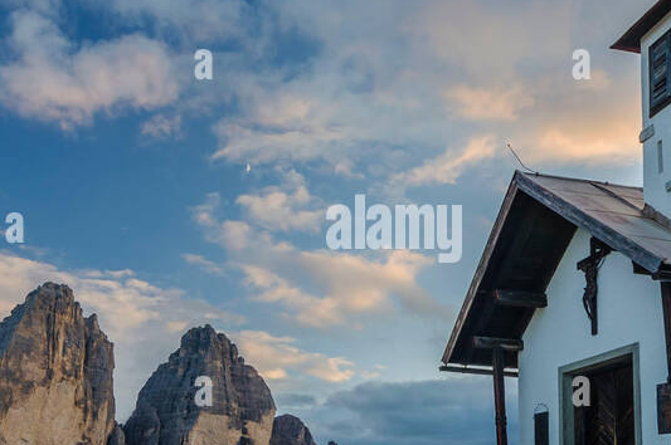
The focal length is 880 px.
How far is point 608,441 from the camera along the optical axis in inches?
676

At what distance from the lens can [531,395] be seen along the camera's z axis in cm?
1910

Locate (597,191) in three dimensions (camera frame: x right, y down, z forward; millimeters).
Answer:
(5560, -635, 18326)

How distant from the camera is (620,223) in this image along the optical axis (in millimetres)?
14872

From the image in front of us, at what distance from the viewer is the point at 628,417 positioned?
16862mm

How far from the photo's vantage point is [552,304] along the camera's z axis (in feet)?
61.9

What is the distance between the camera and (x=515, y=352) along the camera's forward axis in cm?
2068

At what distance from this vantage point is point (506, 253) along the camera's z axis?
19239 mm

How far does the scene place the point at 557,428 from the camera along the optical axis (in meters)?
17.6

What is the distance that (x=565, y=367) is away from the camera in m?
17.7

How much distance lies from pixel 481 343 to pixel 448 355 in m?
0.96

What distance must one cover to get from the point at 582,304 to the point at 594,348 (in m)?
1.09

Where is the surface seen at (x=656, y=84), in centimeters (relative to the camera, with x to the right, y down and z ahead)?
(623, -264, 1683)

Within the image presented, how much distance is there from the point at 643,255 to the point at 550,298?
6182 mm

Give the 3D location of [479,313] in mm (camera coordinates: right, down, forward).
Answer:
(3364, 2136, 20119)
